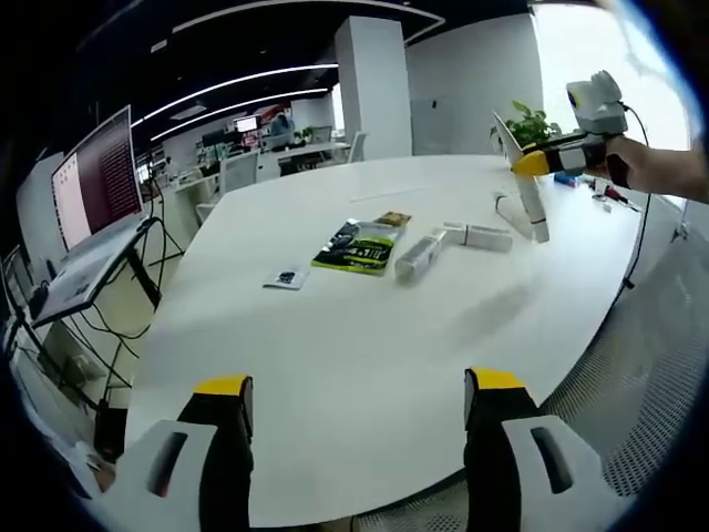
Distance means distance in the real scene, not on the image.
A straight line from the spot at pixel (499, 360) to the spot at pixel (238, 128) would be 568 centimetres long.
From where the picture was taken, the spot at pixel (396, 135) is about 284 centimetres away.
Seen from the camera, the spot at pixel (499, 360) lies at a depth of 19 centimetres.
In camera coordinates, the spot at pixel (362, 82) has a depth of 231 centimetres.
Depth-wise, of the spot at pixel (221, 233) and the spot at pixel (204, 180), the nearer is the spot at pixel (221, 233).
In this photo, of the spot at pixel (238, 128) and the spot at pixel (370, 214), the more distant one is the spot at pixel (238, 128).
